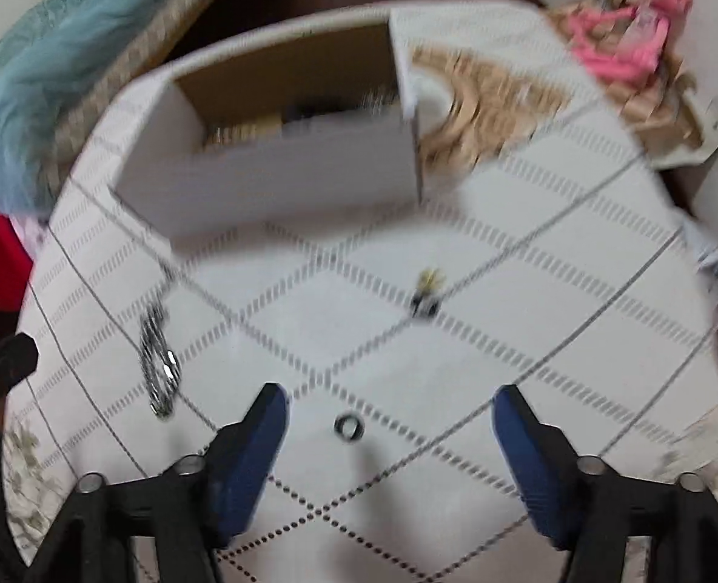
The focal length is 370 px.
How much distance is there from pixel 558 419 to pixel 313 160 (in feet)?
0.571

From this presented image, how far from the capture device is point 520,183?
0.207 meters

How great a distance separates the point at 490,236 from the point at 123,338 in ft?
0.807

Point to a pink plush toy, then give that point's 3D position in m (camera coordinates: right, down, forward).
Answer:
(635, 34), at (0.516, -0.503, 0.436)

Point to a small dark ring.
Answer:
[349,426]

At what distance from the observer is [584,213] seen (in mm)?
191

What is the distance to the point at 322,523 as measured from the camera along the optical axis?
154 millimetres

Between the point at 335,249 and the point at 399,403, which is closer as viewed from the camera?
the point at 399,403

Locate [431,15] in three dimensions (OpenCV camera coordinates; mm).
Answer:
(71, -297, 315)

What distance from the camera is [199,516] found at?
0.063m

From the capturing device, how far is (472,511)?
0.143 meters

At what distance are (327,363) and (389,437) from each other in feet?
0.159

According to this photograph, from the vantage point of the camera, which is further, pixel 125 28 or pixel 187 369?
pixel 125 28

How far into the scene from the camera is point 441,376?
0.172m

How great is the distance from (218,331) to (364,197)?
0.376 feet

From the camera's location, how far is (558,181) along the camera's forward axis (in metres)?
0.203

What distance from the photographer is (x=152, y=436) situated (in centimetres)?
18.8

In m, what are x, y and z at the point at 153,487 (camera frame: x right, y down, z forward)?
(-0.048, 0.044, 0.068)

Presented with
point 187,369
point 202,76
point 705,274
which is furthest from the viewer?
point 705,274
